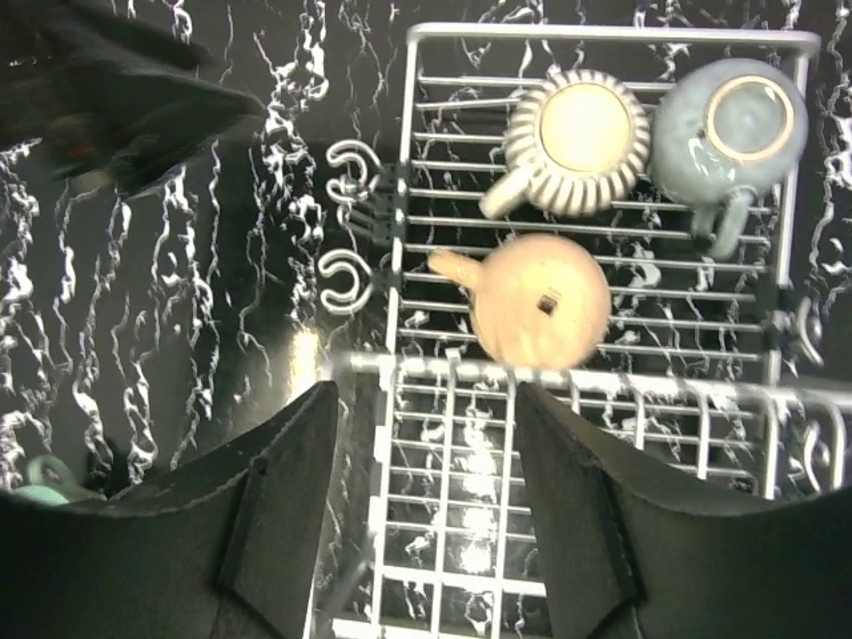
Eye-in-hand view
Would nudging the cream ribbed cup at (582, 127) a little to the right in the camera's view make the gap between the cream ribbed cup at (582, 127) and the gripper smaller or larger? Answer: larger
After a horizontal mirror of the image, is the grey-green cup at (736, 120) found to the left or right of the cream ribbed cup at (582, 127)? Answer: left
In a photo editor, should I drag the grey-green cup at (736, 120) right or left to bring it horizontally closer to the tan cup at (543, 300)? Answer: left
